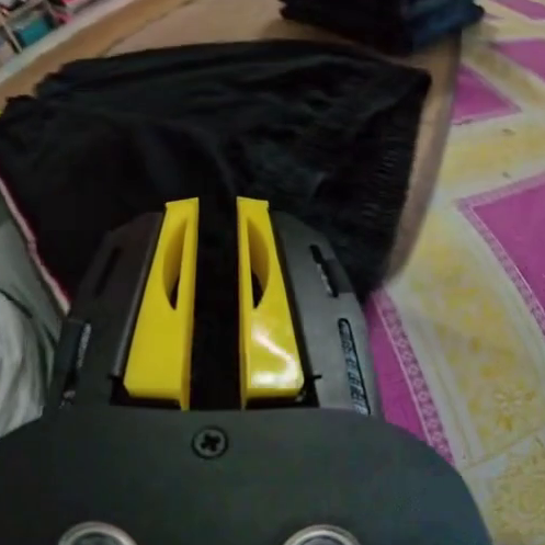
Measured from the camera, the farther of the surface at (412, 267) and the surface at (420, 176) is the surface at (420, 176).
The surface at (1, 66) and the surface at (61, 136) are 275 centimetres apart.
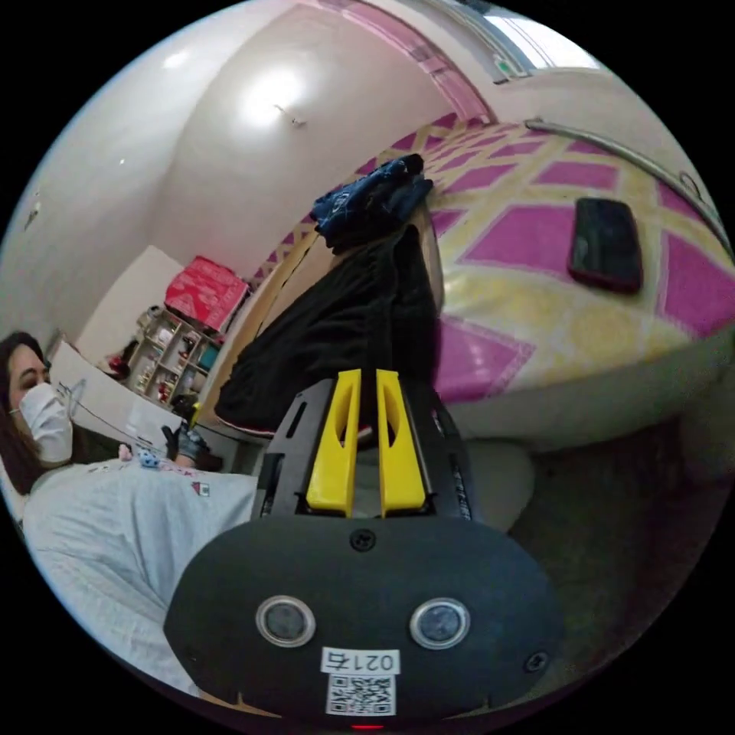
Measured from the camera, the farther of the surface at (498, 315) and the surface at (436, 461) is the surface at (498, 315).
The surface at (270, 487) and the surface at (436, 461) are 6 centimetres apart.
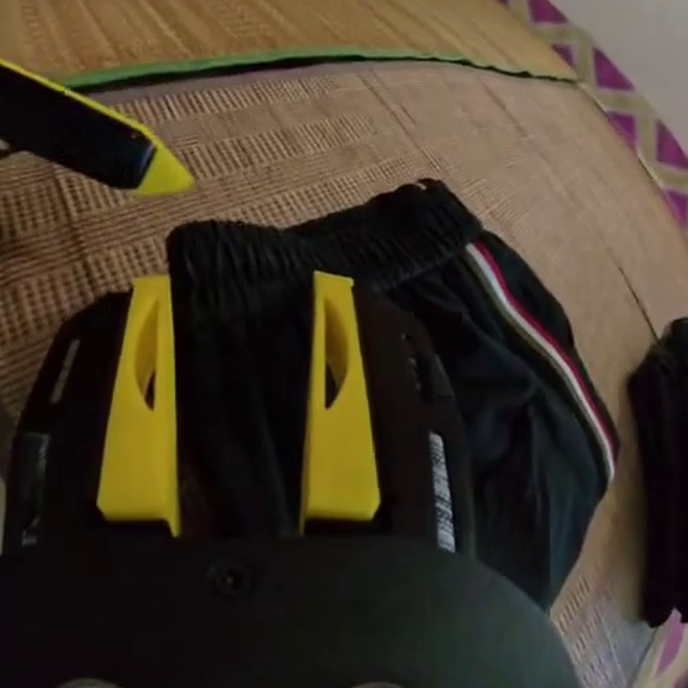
Measured from the camera, the farther of the surface at (167, 99) and the surface at (21, 181) is the surface at (167, 99).
The surface at (200, 108) and the surface at (454, 46) are 68 centimetres apart.
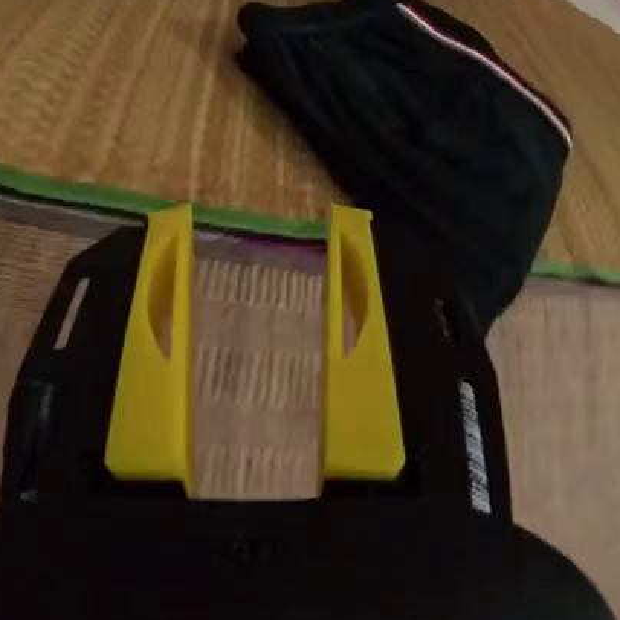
Measured from the camera, the farther of the surface at (570, 480) and the surface at (43, 132) is the surface at (570, 480).
The surface at (71, 96) and the surface at (570, 480) are 56 centimetres apart.
